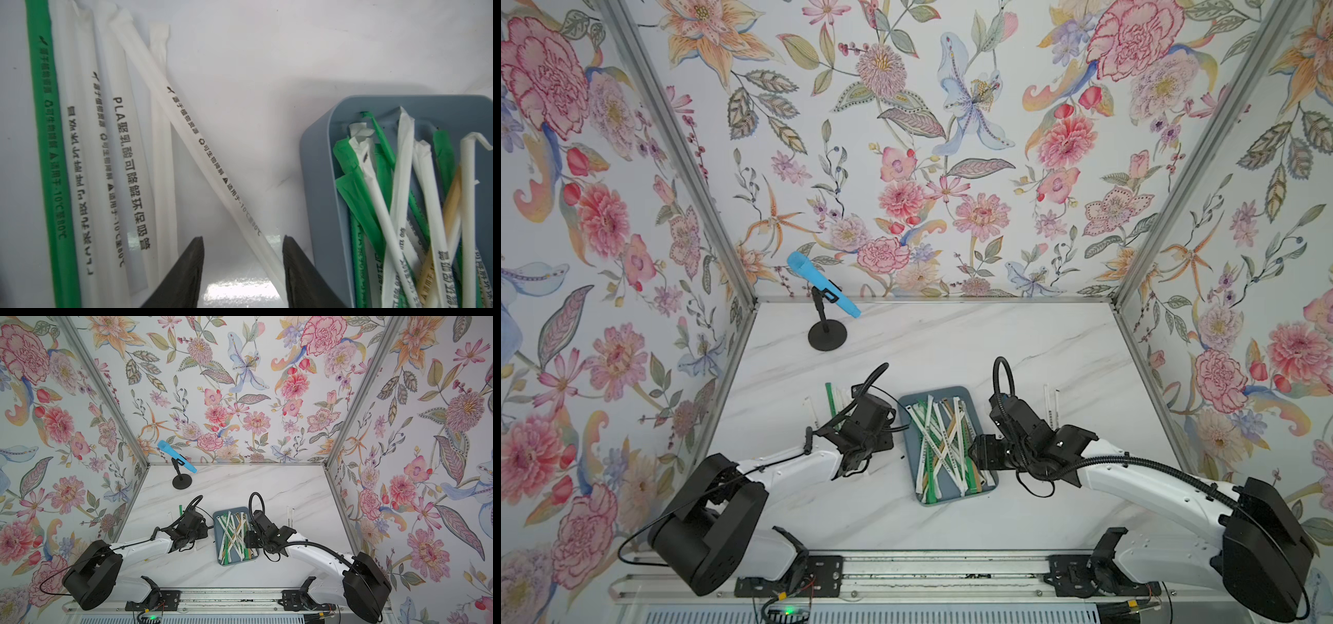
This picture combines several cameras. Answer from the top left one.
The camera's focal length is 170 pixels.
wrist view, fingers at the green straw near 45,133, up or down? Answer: Up.
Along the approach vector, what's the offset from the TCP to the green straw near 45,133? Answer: 31 mm.
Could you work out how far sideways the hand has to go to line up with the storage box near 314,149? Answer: Right: 48 mm.
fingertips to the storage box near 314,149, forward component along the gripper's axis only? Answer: 42 mm.
